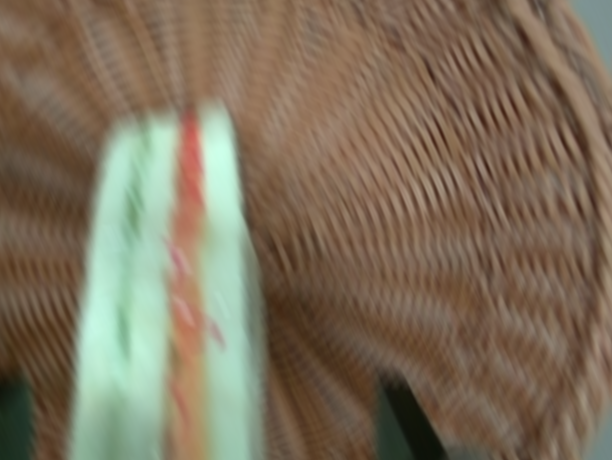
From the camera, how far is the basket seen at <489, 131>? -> Approximately 9.3 inches.
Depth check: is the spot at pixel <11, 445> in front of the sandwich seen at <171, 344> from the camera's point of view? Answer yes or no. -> Yes.
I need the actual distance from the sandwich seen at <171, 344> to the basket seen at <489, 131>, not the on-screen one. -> Approximately 5.9 inches.
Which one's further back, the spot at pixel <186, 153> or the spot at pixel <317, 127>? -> The spot at pixel <317, 127>.
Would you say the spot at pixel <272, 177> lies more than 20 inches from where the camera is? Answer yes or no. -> No.
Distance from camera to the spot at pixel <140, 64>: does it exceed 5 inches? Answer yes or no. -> Yes.
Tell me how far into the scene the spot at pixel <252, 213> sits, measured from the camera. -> Approximately 9.5 inches.
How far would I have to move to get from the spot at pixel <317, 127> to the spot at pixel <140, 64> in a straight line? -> Approximately 2.9 inches.
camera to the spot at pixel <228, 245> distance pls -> Approximately 7.1 inches.
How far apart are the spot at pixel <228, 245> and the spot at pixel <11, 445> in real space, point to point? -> Approximately 3.1 inches.
